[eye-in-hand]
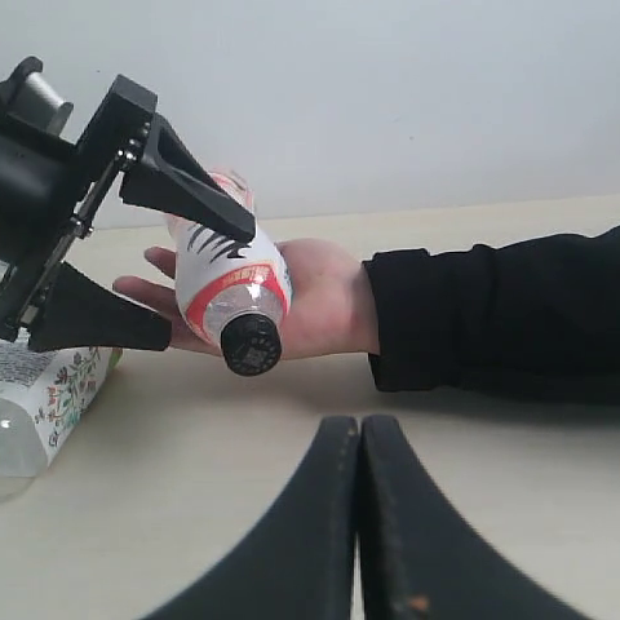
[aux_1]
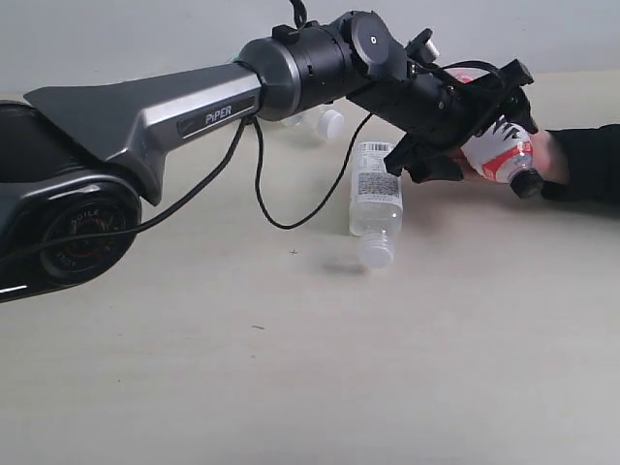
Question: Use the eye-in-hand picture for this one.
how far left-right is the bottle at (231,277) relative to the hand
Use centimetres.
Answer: left 5.7cm

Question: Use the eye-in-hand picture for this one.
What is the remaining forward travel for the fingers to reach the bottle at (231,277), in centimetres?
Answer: approx. 19.0cm

